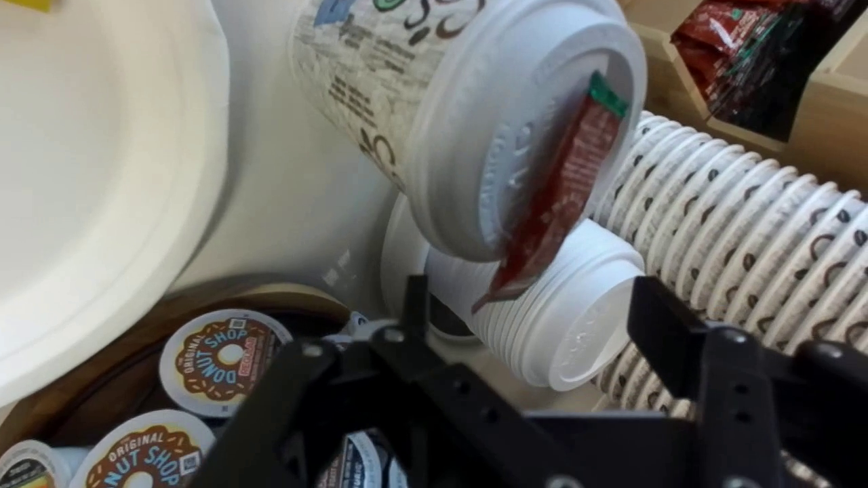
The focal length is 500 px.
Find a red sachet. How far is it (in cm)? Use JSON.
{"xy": [555, 195], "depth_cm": 14.6}
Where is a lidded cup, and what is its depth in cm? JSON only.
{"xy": [399, 95], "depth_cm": 14.4}
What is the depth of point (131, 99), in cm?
17.2
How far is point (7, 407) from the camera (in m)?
0.20
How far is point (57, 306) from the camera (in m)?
0.18
